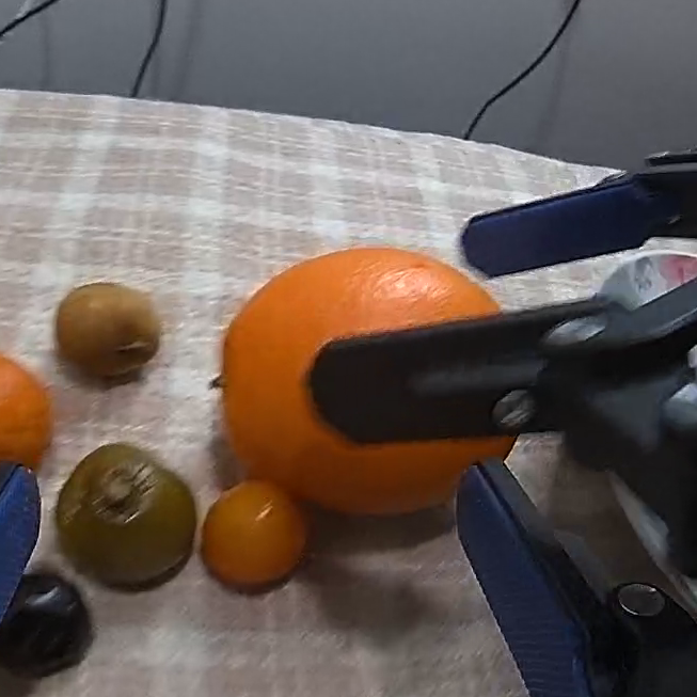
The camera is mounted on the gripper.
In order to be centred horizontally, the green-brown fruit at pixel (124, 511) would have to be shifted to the right.
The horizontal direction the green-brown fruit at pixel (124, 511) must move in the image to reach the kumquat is right.
